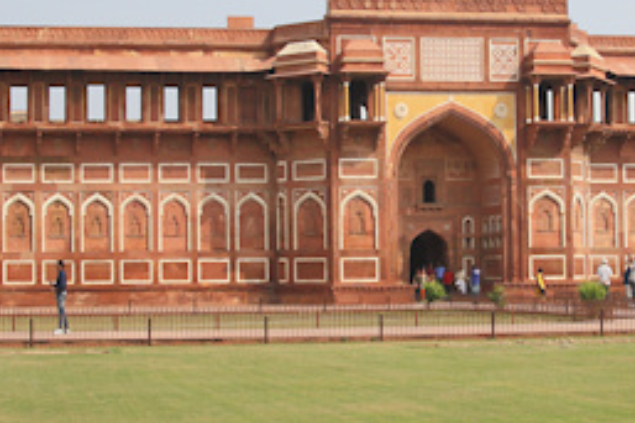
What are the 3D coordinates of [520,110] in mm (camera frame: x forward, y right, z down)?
(39871, 5830, -2917)

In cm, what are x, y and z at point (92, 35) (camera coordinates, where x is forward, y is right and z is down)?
(4138, -651, -512)

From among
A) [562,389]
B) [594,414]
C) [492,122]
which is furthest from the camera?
[492,122]

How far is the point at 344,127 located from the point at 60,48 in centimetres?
881

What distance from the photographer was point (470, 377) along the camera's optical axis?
1762cm

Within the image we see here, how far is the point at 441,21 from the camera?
131 feet

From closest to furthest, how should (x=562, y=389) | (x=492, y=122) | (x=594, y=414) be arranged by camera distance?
(x=594, y=414)
(x=562, y=389)
(x=492, y=122)

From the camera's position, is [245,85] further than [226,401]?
Yes

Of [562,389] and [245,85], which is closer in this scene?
[562,389]

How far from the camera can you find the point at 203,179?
1631 inches

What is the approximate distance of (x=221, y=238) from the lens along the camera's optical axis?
136ft

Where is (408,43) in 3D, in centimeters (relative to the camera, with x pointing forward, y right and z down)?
(3991, 262, -482)

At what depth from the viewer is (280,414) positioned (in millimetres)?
13888

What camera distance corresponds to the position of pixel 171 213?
41346 millimetres

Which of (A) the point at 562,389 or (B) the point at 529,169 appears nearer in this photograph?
(A) the point at 562,389

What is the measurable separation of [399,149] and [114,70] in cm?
831

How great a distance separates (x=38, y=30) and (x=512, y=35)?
13.7 metres

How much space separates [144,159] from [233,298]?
16.0ft

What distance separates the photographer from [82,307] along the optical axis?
131 ft

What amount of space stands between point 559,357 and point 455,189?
2180cm

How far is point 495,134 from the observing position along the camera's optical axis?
39.8 meters

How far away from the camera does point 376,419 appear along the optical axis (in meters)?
13.4

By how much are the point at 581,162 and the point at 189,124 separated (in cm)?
1159
